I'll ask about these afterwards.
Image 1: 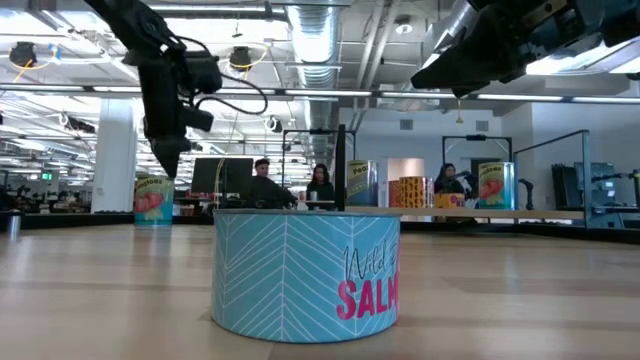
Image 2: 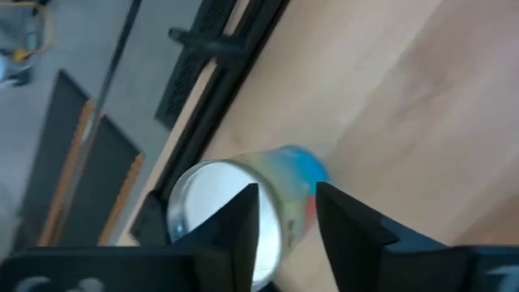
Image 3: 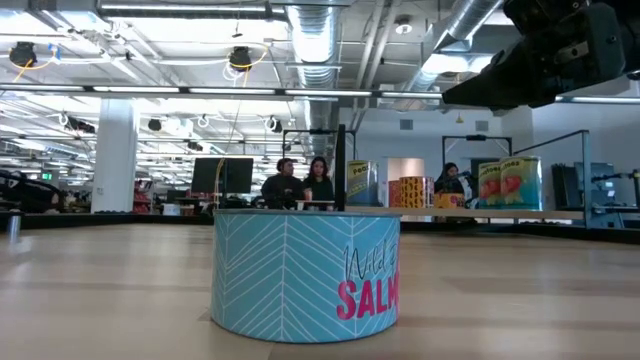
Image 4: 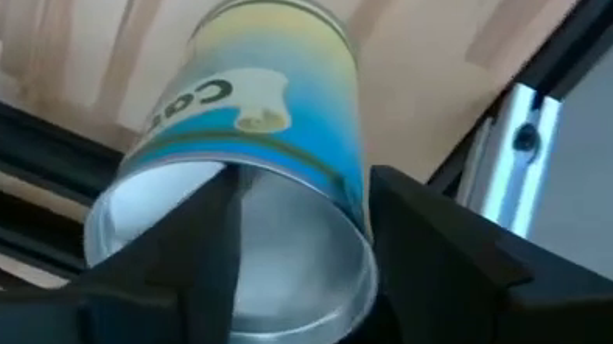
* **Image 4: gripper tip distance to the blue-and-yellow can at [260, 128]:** 0.017 meters.
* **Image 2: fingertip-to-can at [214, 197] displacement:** 0.037 meters to the left, then 0.022 meters down, then 0.035 meters forward.
